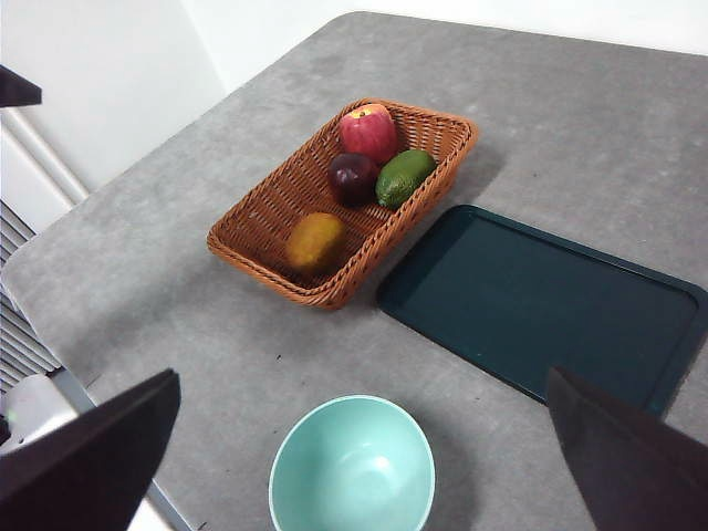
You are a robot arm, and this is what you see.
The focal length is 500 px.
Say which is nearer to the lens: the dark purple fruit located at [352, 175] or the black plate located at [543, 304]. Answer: The black plate, by the look of it.
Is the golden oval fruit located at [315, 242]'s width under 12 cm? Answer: yes
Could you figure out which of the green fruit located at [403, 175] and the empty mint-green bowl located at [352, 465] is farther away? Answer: It would be the green fruit.
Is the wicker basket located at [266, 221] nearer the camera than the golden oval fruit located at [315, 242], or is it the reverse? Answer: The golden oval fruit is nearer.
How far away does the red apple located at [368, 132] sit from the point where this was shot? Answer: Depth: 58.2 cm.
